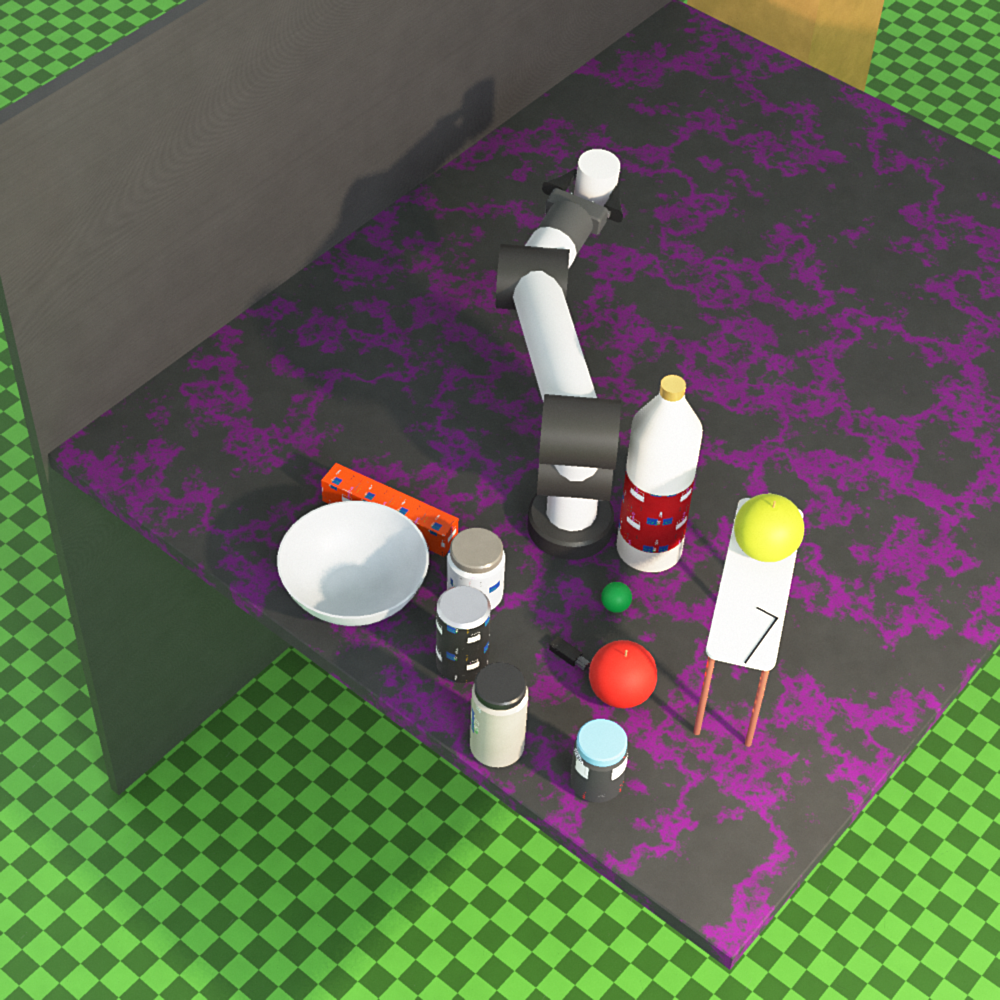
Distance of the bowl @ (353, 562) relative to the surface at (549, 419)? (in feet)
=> 1.2
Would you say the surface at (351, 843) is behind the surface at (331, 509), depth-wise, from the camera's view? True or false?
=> True
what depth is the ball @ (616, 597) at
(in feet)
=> 7.9
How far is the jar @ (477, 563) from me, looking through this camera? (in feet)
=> 7.7
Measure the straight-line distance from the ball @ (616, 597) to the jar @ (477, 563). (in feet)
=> 0.6
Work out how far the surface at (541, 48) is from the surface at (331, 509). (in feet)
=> 3.3
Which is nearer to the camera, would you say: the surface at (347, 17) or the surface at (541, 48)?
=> surface at (347, 17)
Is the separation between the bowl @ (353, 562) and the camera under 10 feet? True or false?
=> True
